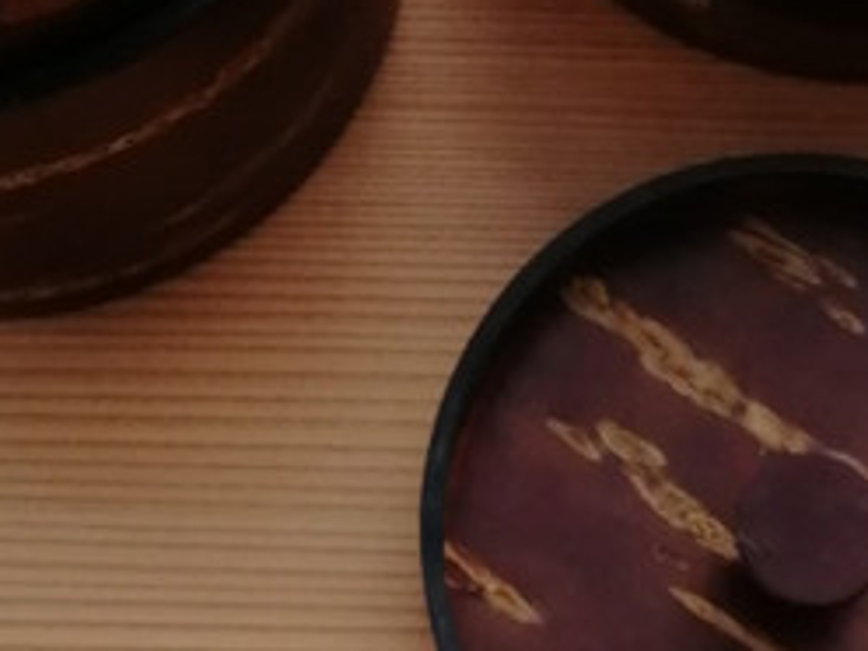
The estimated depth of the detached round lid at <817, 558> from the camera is 0.334 meters.
